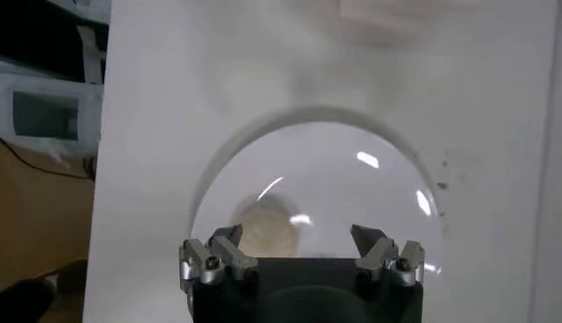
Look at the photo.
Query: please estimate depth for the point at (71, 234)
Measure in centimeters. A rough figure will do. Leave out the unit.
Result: 113
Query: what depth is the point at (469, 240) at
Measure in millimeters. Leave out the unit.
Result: 397
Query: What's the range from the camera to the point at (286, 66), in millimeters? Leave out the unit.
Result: 368
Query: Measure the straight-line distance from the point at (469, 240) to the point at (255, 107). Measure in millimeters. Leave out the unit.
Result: 344
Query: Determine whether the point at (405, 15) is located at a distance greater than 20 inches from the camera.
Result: no
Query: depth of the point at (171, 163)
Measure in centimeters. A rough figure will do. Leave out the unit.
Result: 36
